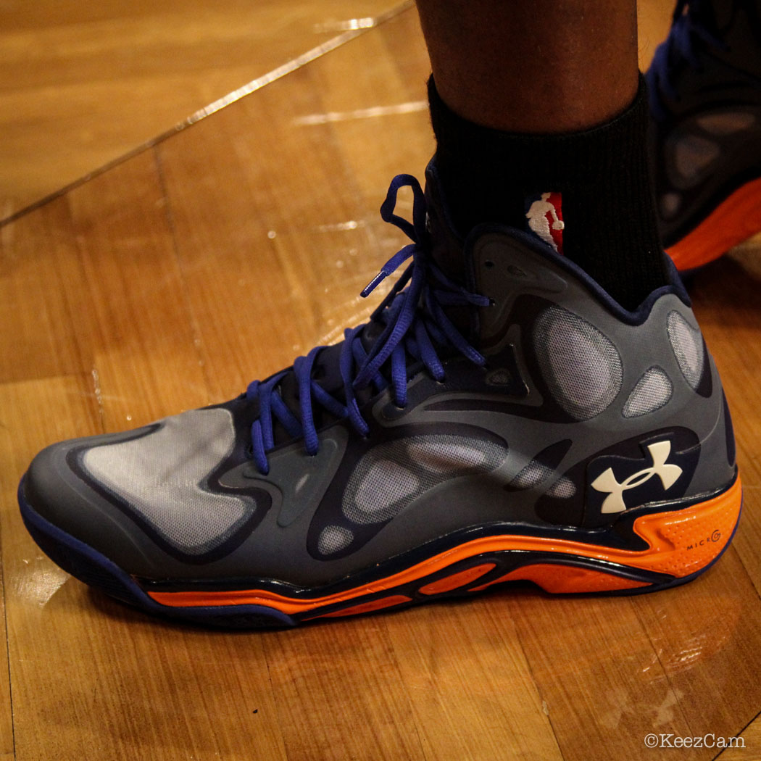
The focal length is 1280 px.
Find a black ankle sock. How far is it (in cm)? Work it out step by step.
Pixel: (570, 172)
Edges: (433, 127), (656, 234)
Size in pixels = √((656 - 433)² + (234 - 127)²) = 247 px
Real size ≈ 10.1 cm
Distance = focal length × real size / size in pixels = 1280 × 10.1 / 247 = 52.3 cm
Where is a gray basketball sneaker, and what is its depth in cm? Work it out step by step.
Pixel: (419, 452)
Edges: (35, 537), (722, 393)
Size in pixels = √((722 - 35)² + (537 - 393)²) = 702 px
Real size ≈ 32.1 cm
Distance = focal length × real size / size in pixels = 1280 × 32.1 / 702 = 58.5 cm
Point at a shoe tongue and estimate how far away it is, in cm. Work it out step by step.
Pixel: (448, 250)
Edges: (428, 165), (471, 340)
Size in pixels = √((471 - 428)² + (340 - 165)²) = 180 px
Real size ≈ 7.7 cm
Distance = focal length × real size / size in pixels = 1280 × 7.7 / 180 = 54.8 cm
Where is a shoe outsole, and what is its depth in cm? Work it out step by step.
Pixel: (434, 574)
Edges: (50, 558), (721, 552)
Size in pixels = √((721 - 50)² + (558 - 552)²) = 671 px
Real size ≈ 31.4 cm
Distance = focal length × real size / size in pixels = 1280 × 31.4 / 671 = 59.9 cm
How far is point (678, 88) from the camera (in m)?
0.719
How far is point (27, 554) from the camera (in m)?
0.650
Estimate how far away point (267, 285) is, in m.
0.795
